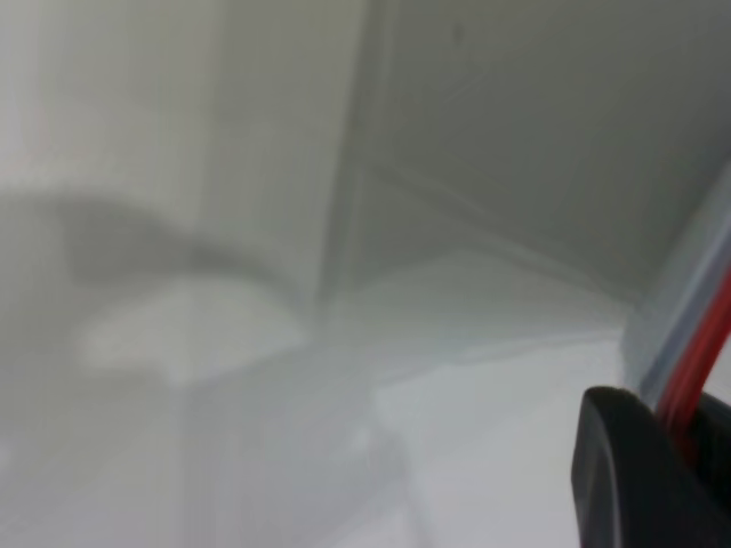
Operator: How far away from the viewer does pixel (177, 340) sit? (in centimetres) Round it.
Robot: ~15 cm
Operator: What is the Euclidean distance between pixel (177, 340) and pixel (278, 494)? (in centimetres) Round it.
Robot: ~4 cm
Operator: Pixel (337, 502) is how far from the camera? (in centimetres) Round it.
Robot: ~17 cm
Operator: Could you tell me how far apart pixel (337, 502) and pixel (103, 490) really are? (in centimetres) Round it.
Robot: ~6 cm
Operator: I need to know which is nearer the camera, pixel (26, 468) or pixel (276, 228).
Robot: Pixel (26, 468)
